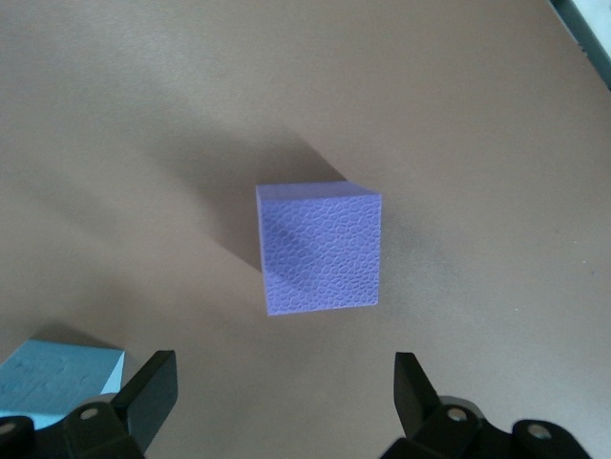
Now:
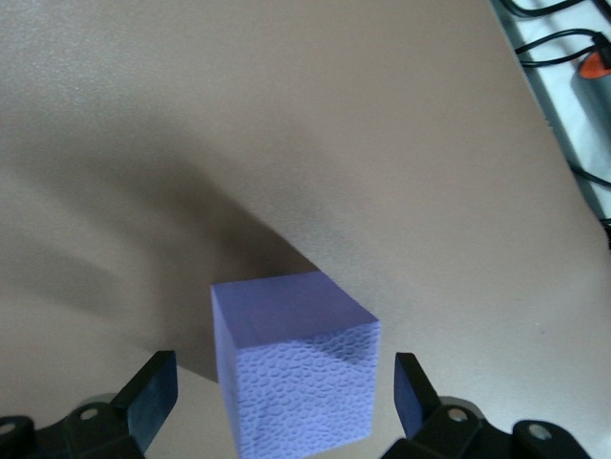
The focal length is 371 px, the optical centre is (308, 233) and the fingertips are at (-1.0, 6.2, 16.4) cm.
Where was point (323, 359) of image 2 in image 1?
[331, 221]
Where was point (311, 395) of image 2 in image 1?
[323, 253]
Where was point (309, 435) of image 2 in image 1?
[322, 290]
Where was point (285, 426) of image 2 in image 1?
[301, 276]
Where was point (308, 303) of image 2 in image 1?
[327, 190]
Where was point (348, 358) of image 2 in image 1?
[354, 224]
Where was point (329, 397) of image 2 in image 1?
[338, 258]
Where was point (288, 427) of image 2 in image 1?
[304, 279]
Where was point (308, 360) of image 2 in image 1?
[319, 220]
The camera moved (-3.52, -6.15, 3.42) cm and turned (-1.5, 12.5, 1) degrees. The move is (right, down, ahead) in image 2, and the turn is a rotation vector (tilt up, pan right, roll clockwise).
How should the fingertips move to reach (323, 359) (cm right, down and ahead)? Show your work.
In image 1: (331, 221)
Lens distortion: small
Without the rotation = (331, 221) rotated by (1.5, -12.5, -1) degrees = (249, 211)
Shift in y = 211 - 359 = -148 px
Pixels from centre = 211 - 233 = -22 px
Depth = (focal length × move down - pixels from centre × move ahead) / shift = (371 × (-6.15) - (-22) × 3.42) / (-148) = (-2281.65 - (-75.24)) / (-148) = -2206.41 / (-148) = 14.9 cm
Right of the camera = (x - centre x) × depth / focal length = (323 - 308) × 14.9 / 371 = 0.6 cm
Down from the camera = (y - centre y) × depth / focal length = (359 - 233) × 14.9 / 371 = 5.1 cm
Offset = (right, down, depth) - fingertips = (0.6, 5.1, 14.9) - (-1.0, 6.2, 16.4) = (1.6, -1.1, -1.5) cm
Between the fingers? maybe
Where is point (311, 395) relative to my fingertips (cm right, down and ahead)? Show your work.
In image 1: (323, 253)
Lens distortion: small
Without the rotation = (323, 253) rotated by (1.5, -12.5, -1) degrees = (242, 244)
Shift in y = 244 - 395 = -151 px
Pixels from centre = 244 - 233 = 11 px
Depth = (focal length × move down - pixels from centre × move ahead) / shift = (371 × (-6.15) - 11 × 3.42) / (-151) = (-2281.65 - 37.62) / (-151) = -2319.27 / (-151) = 15.4 cm
Right of the camera = (x - centre x) × depth / focal length = (311 - 308) × 15.4 / 371 = 0.1 cm
Down from the camera = (y - centre y) × depth / focal length = (395 - 233) × 15.4 / 371 = 6.7 cm
Offset = (right, down, depth) - fingertips = (0.1, 6.7, 15.4) - (-1.0, 6.2, 16.4) = (1.1, 0.5, -1.0) cm
Between the fingers? yes
